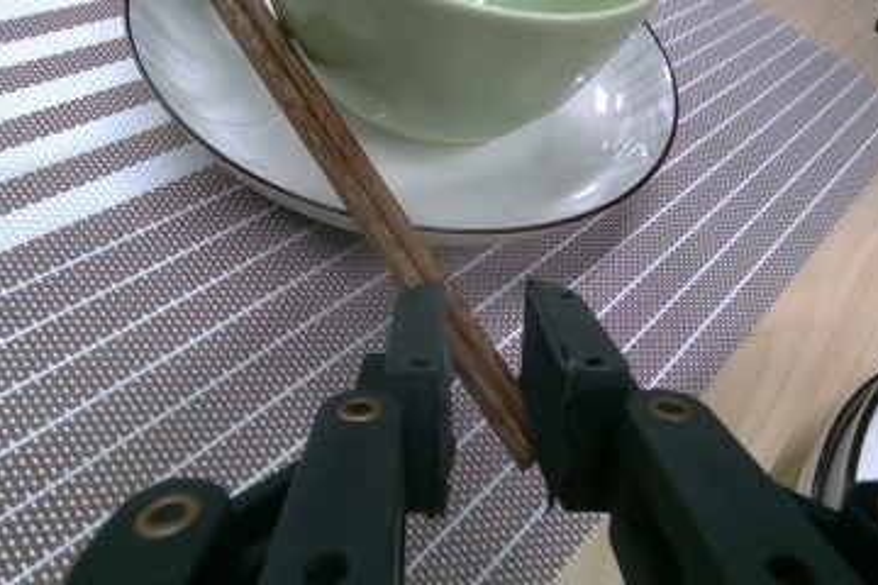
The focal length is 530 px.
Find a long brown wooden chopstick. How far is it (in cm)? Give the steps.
Pixel: (371, 203)
Edges: (367, 235), (403, 211)
Apparent size = √((403 − 367)² + (235 − 211)²) = 43 px
Physical size ≈ 1.0 cm
Distance from the camera = focal length × physical size / apparent size = 530 × 1.0 / 43 = 12.3 cm
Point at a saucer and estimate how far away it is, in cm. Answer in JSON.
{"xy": [501, 188], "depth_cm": 17.6}
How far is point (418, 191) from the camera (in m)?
0.168
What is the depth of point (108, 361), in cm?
12.9
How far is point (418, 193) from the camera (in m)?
0.167
